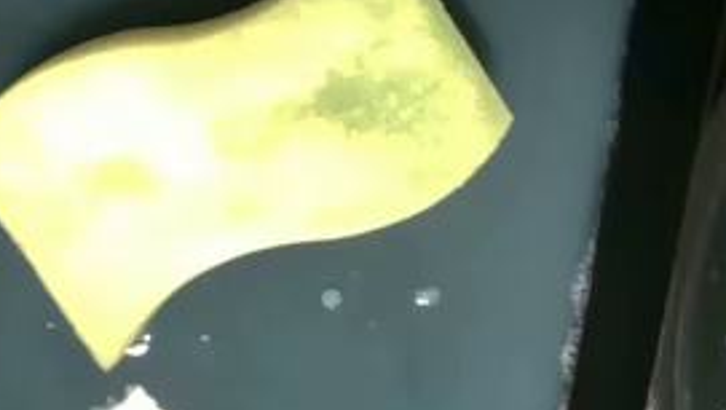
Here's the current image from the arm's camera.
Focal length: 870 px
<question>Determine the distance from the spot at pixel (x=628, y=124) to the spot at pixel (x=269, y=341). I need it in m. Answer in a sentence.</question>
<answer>The segment joining the spot at pixel (x=628, y=124) and the spot at pixel (x=269, y=341) has a length of 0.113 metres.</answer>
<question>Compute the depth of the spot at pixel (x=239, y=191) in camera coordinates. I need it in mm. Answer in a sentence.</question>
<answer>The distance between the lens and the spot at pixel (x=239, y=191) is 207 millimetres.</answer>
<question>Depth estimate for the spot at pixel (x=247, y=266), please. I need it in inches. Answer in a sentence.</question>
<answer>The spot at pixel (x=247, y=266) sits 9.4 inches from the camera.</answer>
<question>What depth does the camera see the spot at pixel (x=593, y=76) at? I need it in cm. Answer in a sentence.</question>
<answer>From where the picture was taken, the spot at pixel (x=593, y=76) is about 23.7 centimetres away.</answer>
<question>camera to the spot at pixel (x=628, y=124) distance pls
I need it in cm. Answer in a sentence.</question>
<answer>The estimated depth of the spot at pixel (x=628, y=124) from the camera is 23.5 centimetres.</answer>
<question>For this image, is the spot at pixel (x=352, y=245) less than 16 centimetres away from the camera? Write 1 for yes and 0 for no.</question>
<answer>0</answer>
